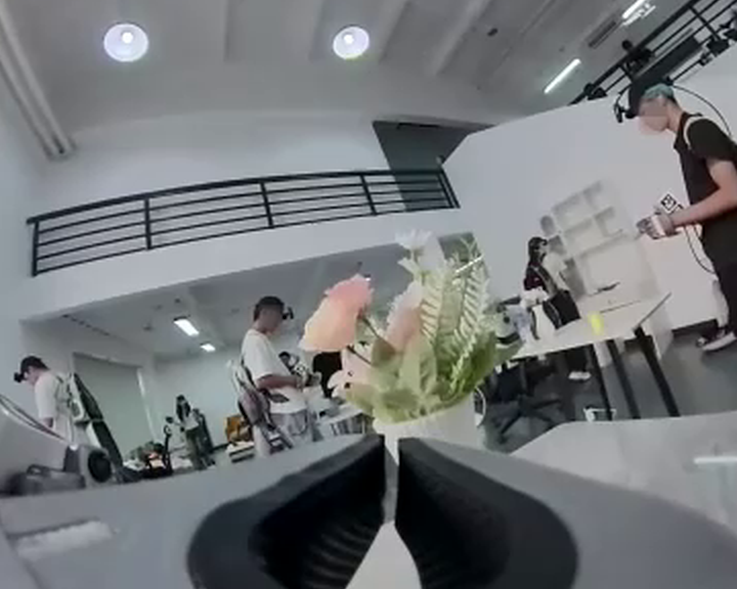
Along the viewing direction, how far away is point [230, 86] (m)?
4.188m.
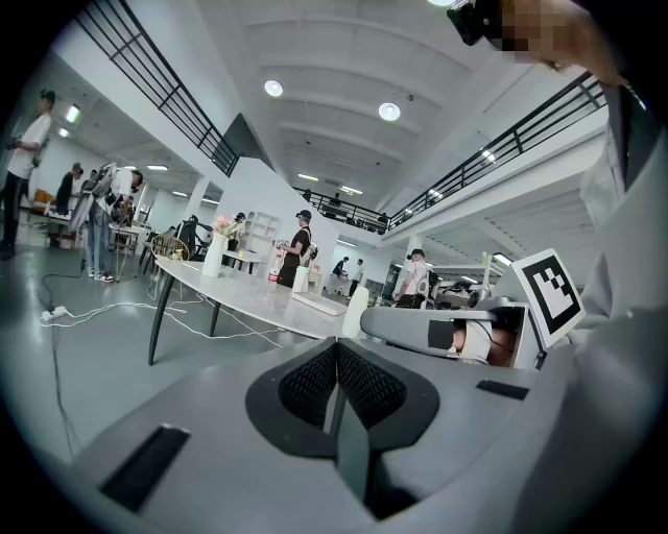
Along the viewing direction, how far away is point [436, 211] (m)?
2.734m.
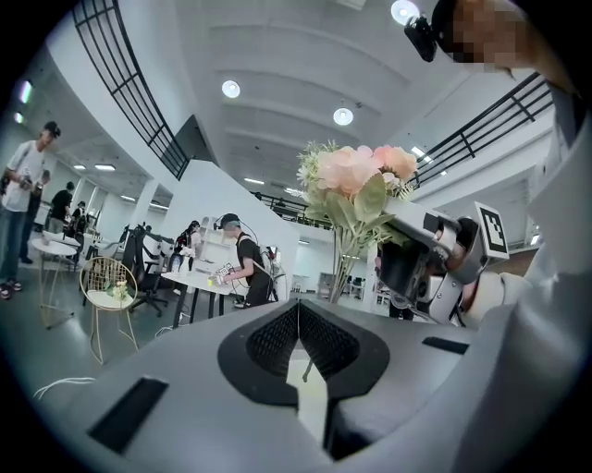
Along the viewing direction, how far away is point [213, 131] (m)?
4.176m.
